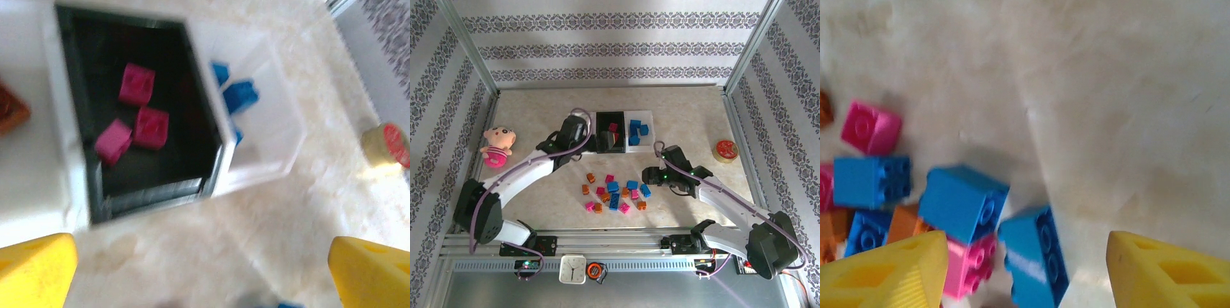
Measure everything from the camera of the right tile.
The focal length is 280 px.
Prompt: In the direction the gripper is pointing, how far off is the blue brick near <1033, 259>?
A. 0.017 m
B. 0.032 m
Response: B. 0.032 m

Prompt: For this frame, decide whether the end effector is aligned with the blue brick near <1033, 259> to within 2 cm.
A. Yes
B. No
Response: B. No

